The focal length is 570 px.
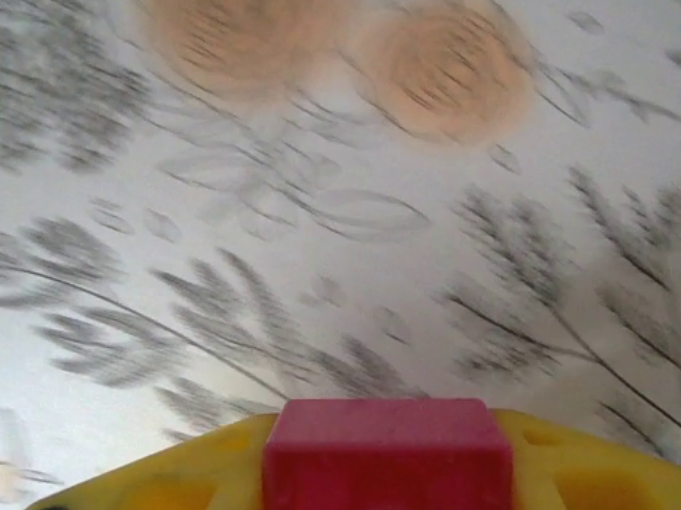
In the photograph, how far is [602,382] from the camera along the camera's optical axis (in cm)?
9.9

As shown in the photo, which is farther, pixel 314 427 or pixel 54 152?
pixel 54 152

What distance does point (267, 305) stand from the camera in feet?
0.354

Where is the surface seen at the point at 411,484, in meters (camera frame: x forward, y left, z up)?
(0.071, -0.009, -0.028)

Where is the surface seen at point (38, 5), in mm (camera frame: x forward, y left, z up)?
(115, 61, 50)

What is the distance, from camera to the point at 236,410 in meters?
0.108

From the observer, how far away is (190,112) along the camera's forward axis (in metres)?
0.110

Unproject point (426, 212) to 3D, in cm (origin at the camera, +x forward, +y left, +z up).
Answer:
(10.4, -1.6, 0.8)

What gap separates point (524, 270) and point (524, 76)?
0.036m

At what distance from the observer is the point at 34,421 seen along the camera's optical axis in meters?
0.114

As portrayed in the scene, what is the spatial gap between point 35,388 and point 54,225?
0.031 metres

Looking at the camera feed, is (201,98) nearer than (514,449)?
No

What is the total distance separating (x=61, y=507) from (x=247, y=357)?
4.5 centimetres

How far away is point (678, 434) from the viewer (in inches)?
3.84

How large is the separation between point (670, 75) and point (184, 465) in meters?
0.103

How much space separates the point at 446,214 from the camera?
0.104 metres

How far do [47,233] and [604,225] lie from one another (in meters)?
0.106

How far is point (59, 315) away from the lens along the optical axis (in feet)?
0.372

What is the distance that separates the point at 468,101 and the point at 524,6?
0.068 ft

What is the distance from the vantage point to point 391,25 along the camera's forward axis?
0.105 metres
